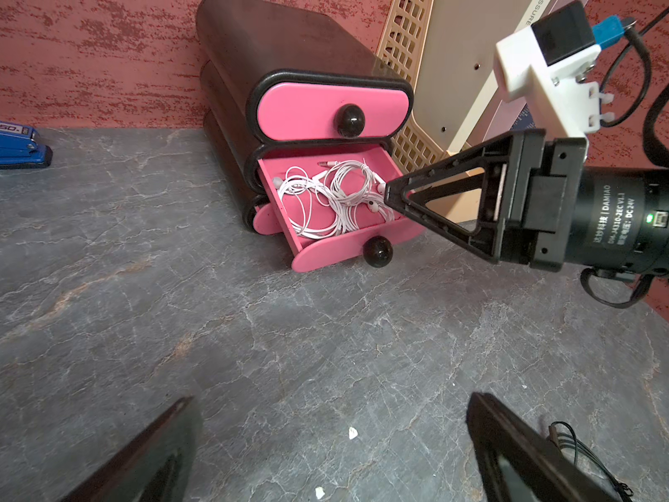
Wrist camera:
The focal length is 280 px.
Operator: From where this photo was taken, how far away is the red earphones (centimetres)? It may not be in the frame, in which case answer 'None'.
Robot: None
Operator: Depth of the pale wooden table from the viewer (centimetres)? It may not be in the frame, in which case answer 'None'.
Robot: None
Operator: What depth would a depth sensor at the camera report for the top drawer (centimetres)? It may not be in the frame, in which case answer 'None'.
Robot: around 26.6 centimeters
